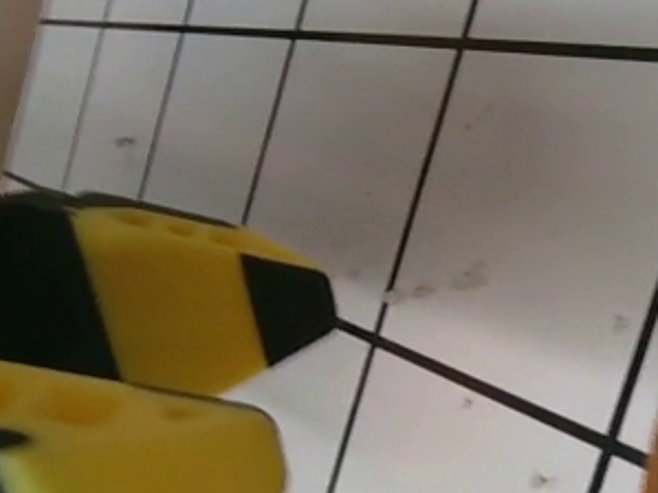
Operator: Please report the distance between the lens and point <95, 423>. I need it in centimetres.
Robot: 12.5 centimetres.
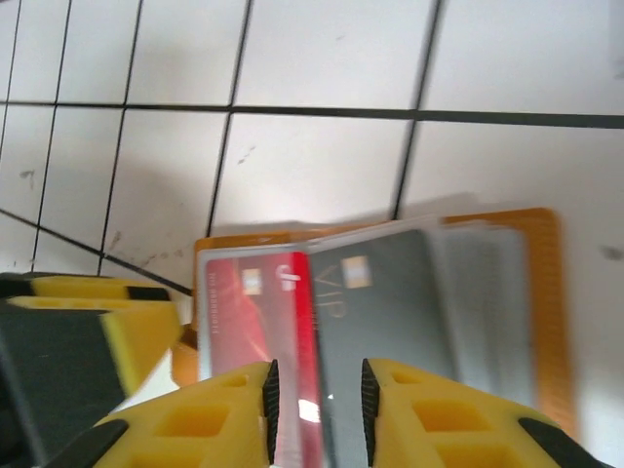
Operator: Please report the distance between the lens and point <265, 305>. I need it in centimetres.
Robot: 16.0 centimetres.
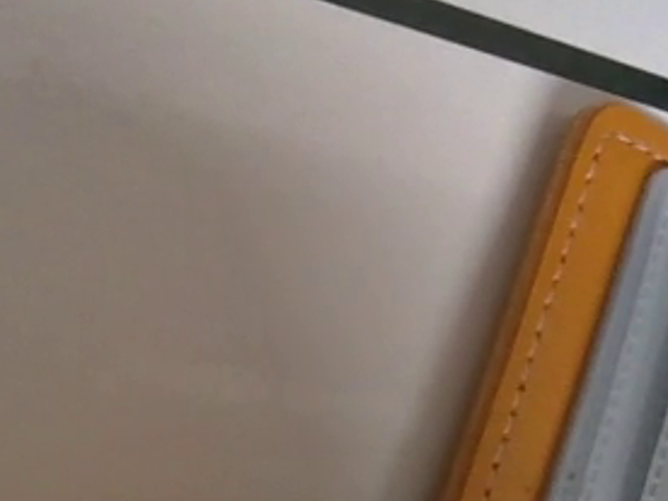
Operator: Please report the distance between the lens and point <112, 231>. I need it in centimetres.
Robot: 9.3 centimetres.
